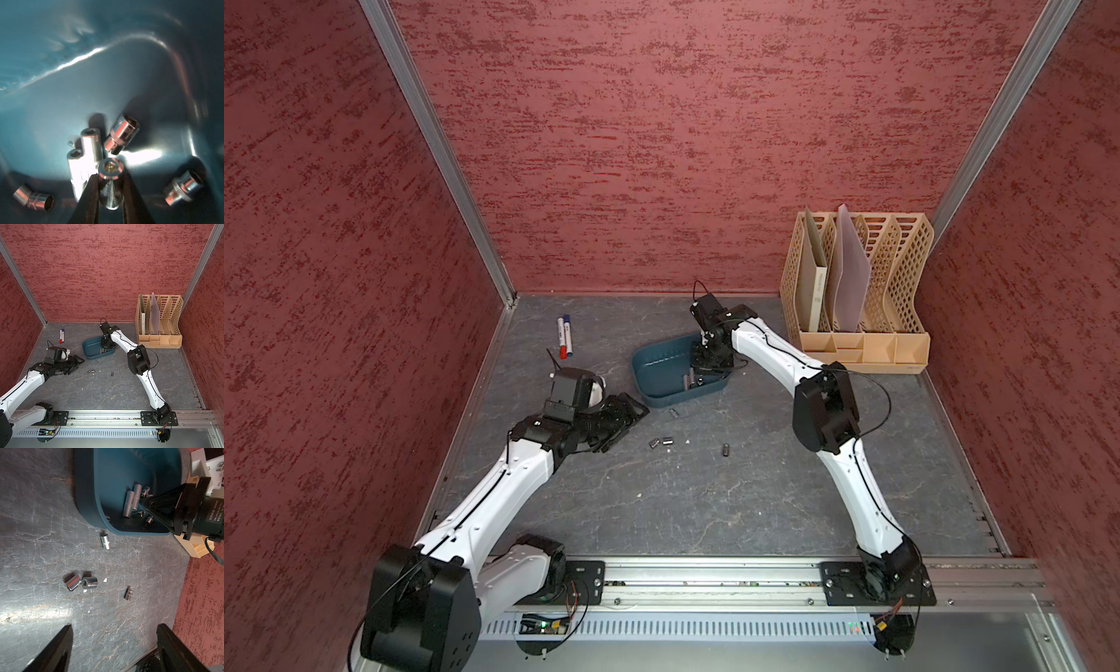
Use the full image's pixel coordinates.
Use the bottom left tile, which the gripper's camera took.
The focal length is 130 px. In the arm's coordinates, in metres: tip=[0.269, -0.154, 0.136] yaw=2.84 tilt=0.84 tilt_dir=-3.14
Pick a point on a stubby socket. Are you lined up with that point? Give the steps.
Stubby socket: at (72, 582)
Spot straight below the gripper: (50, 582)
Error right in the picture ≈ 0.027 m
Error up in the picture ≈ -0.005 m
Picture right, in the arm's axes = (cos(yaw), sin(yaw)) = (cos(2.84), sin(2.84)) = (-0.955, 0.297)
Picture up, in the arm's axes = (-sin(yaw), cos(yaw)) = (-0.297, -0.955)
Move = error right * picture right + error up * picture up = 0.027 * (-0.955, 0.297) + (-0.005) * (-0.297, -0.955) = (-0.024, 0.013) m
New position = tip + move = (0.269, -0.154) + (-0.024, 0.013) = (0.245, -0.141) m
Distance to move = sqrt((-0.024)^2 + 0.013^2) = 0.027 m
Lined up (within 0.02 m)? 0.027 >= 0.02, so no
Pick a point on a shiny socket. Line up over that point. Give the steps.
Shiny socket: at (105, 542)
Spot straight below the gripper: (50, 582)
Error right in the picture ≈ 0.095 m
Error up in the picture ≈ 0.044 m
Picture right, in the arm's axes = (cos(yaw), sin(yaw)) = (cos(2.84), sin(2.84)) = (-0.955, 0.297)
Picture up, in the arm's axes = (-sin(yaw), cos(yaw)) = (-0.297, -0.955)
Move = error right * picture right + error up * picture up = 0.095 * (-0.955, 0.297) + 0.044 * (-0.297, -0.955) = (-0.104, -0.014) m
New position = tip + move = (0.269, -0.154) + (-0.104, -0.014) = (0.165, -0.168) m
Distance to move = sqrt((-0.104)^2 + (-0.014)^2) = 0.105 m
Already lined up (within 0.02 m)? 0.105 >= 0.02, so no
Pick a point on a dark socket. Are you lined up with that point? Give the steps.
Dark socket: at (128, 594)
Spot straight below the gripper: (50, 582)
Error right in the picture ≈ 0.169 m
Error up in the picture ≈ -0.082 m
Picture right, in the arm's axes = (cos(yaw), sin(yaw)) = (cos(2.84), sin(2.84)) = (-0.955, 0.297)
Picture up, in the arm's axes = (-sin(yaw), cos(yaw)) = (-0.297, -0.955)
Move = error right * picture right + error up * picture up = 0.169 * (-0.955, 0.297) + (-0.082) * (-0.297, -0.955) = (-0.137, 0.129) m
New position = tip + move = (0.269, -0.154) + (-0.137, 0.129) = (0.132, -0.025) m
Distance to move = sqrt((-0.137)^2 + 0.129^2) = 0.188 m
Lined up (within 0.02 m)? 0.188 >= 0.02, so no
